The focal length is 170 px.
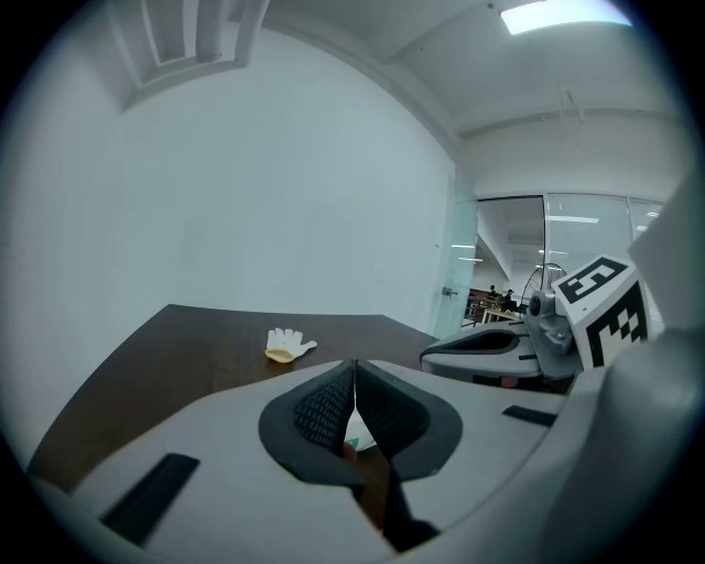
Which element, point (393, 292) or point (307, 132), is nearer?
point (307, 132)

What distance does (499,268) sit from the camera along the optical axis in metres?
4.401

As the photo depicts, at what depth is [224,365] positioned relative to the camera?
321 mm

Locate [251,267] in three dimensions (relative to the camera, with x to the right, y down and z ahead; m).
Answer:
(-0.473, -0.067, 0.698)

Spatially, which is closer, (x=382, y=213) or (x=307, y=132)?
(x=307, y=132)

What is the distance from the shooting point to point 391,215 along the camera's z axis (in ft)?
3.785

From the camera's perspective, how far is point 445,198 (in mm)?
1601

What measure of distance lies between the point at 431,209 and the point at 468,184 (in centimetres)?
118.5

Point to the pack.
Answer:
(353, 445)

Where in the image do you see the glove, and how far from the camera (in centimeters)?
[285, 344], 49.4 centimeters

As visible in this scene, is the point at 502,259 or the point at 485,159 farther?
the point at 502,259

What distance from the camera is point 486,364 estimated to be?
0.102 metres

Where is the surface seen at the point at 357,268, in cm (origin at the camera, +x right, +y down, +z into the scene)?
(2.1, -8.4, 104.5)

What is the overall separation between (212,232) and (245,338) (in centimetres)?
48.6

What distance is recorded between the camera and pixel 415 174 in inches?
49.79

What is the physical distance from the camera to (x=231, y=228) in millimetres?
622

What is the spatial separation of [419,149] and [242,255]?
1.689m

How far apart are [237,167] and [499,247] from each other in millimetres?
5765

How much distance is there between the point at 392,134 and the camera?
1059 mm
